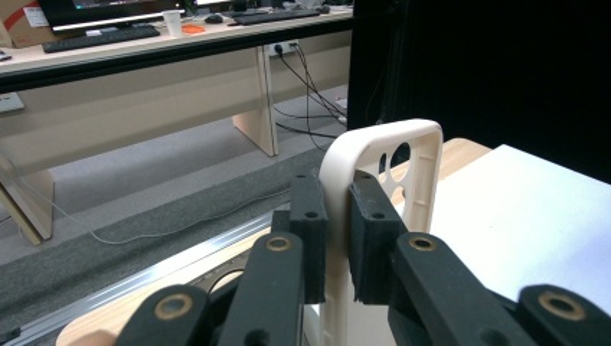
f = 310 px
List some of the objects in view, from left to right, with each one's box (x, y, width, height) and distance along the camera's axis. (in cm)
wooden desk: [0, 12, 352, 232], 128.2 cm
black keyboard: [42, 26, 118, 27], 138.9 cm
wooden desk: [56, 138, 434, 208], 39.3 cm
white cup: [161, 10, 22, 27], 135.1 cm
black computer mouse: [205, 14, 18, 9], 160.5 cm
black keyboard: [233, 10, 87, 16], 155.4 cm
white board: [431, 146, 180, 168], 46.9 cm

